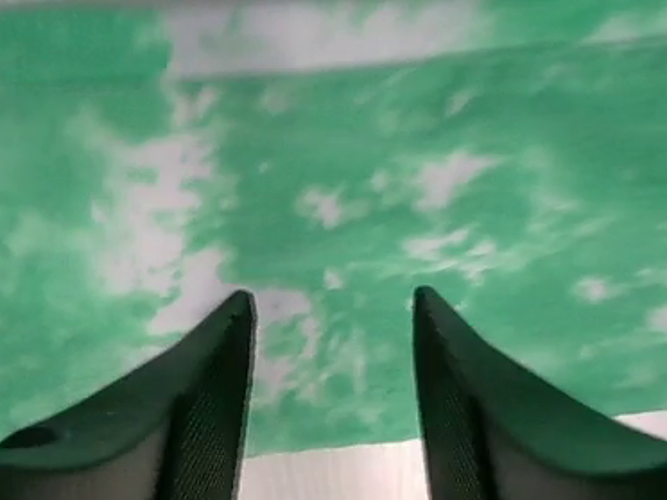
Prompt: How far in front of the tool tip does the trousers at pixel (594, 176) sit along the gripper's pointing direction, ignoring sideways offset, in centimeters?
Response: Approx. 8.0 centimeters

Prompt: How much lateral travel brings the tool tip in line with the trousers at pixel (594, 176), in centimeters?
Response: 9.0 centimeters right

